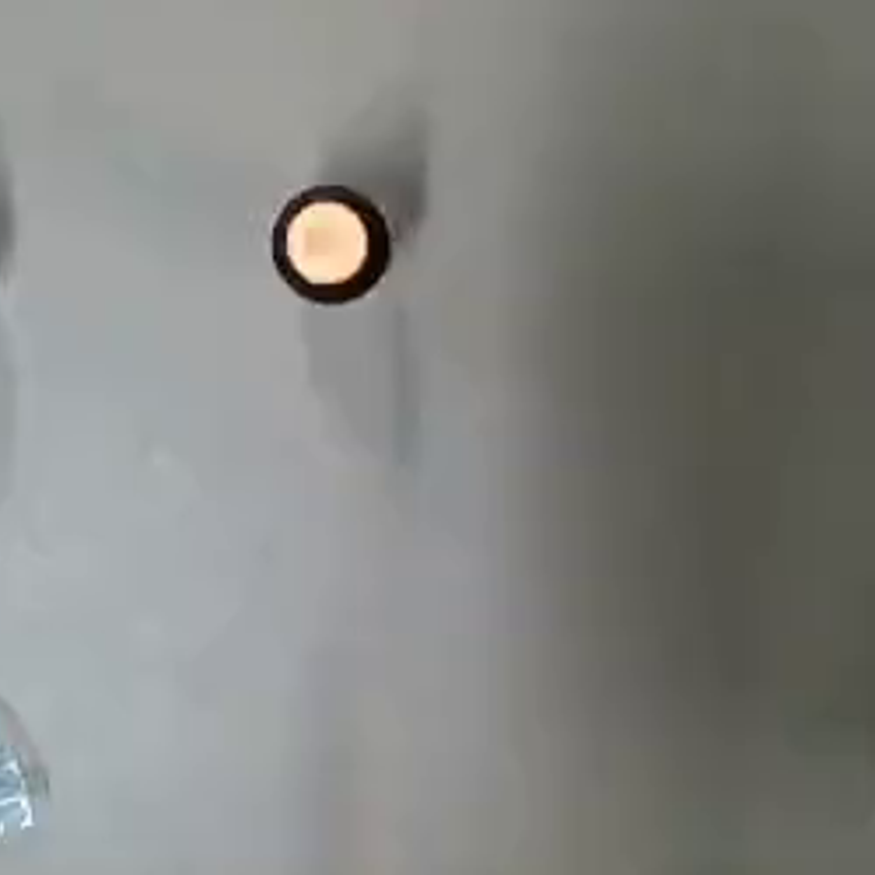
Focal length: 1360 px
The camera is 589 mm above the table.
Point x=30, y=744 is 0 mm above the table.
